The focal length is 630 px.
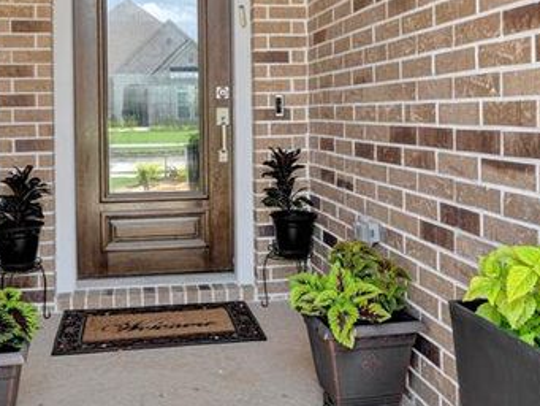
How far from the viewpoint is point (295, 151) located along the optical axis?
347 cm

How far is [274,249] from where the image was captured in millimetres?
3480

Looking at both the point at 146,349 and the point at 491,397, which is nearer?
the point at 491,397

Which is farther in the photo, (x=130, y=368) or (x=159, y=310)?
(x=159, y=310)

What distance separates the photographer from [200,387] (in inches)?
96.8

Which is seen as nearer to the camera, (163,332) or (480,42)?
(480,42)

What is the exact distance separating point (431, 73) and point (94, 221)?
2.10 meters

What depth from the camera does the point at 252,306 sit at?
339 centimetres

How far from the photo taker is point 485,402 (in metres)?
1.14

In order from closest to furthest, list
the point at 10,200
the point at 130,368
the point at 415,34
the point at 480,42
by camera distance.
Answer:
1. the point at 480,42
2. the point at 415,34
3. the point at 130,368
4. the point at 10,200

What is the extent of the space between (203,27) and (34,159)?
3.84 feet

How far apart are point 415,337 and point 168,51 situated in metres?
2.00

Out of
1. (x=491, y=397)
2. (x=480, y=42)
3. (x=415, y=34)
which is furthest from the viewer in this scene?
(x=415, y=34)

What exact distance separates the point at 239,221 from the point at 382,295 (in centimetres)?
138

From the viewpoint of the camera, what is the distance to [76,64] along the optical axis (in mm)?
3273

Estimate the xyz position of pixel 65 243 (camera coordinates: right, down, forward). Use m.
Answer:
(-1.10, 0.20, 3.33)

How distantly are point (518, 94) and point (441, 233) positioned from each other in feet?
1.97

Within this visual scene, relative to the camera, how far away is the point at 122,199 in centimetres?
348

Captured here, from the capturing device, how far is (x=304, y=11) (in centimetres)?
341

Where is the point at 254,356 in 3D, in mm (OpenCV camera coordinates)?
(-80, 620, 2760)

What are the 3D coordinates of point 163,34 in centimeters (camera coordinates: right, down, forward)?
(-60, -95, 336)

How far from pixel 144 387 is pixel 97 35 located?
185 centimetres

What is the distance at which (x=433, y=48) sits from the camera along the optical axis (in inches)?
82.3
